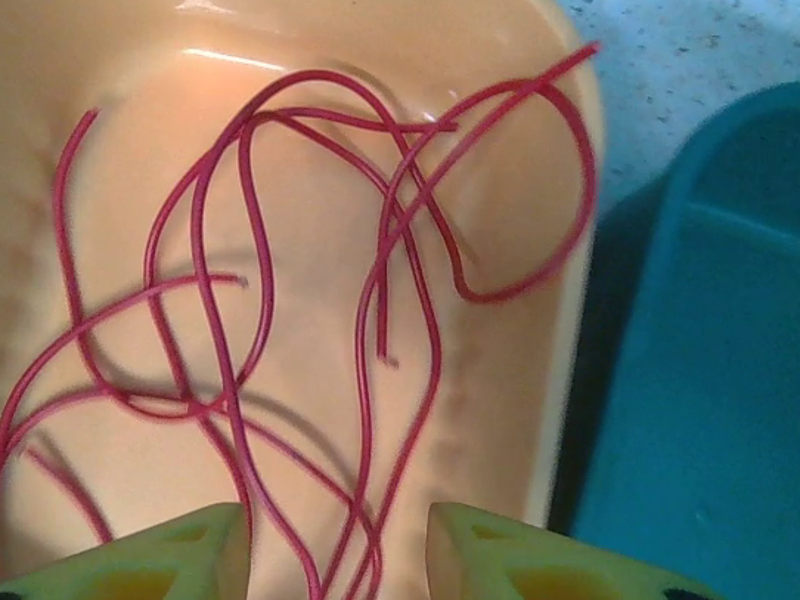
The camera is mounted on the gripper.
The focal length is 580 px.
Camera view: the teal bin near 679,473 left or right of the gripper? right
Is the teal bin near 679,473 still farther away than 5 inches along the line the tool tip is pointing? no
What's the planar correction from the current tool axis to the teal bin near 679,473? 4.9 inches to the right; 2.7 inches down
